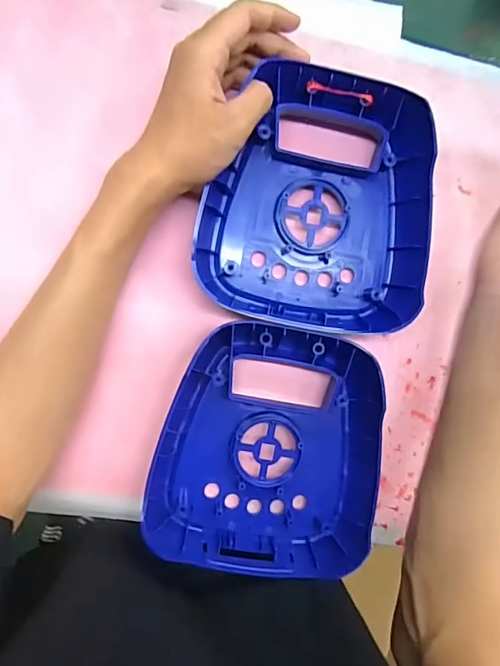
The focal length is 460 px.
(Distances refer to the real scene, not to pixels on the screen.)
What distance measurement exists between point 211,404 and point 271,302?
0.296 feet

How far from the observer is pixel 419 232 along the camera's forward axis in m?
0.344

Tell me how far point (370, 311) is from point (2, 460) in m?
0.273

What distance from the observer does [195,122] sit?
28.5 cm

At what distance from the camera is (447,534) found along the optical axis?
11.99 inches

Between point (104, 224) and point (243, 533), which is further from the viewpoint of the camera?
point (243, 533)

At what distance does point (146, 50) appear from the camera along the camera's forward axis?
33.6 cm

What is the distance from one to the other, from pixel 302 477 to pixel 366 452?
0.187ft

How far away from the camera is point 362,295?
0.362 metres

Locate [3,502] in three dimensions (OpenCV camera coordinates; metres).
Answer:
(-0.148, 0.102, 0.278)

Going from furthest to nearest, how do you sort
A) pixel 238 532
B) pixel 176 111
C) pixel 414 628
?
1. pixel 238 532
2. pixel 414 628
3. pixel 176 111

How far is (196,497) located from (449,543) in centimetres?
17.9

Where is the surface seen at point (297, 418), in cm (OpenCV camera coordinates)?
(3.7, 6.7, 36.4)

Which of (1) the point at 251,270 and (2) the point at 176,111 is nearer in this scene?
(2) the point at 176,111

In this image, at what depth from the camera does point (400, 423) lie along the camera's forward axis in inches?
14.94

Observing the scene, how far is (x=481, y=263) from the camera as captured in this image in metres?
0.289

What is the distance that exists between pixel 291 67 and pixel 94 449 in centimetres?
30.8

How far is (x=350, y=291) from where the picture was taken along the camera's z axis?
36.2cm

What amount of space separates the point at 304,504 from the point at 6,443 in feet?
0.731

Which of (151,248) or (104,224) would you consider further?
(151,248)

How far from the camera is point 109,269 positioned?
0.972ft

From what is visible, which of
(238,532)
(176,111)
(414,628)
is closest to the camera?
(176,111)

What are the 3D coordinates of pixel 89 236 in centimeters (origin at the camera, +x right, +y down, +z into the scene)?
(-9.8, -5.9, 28.3)
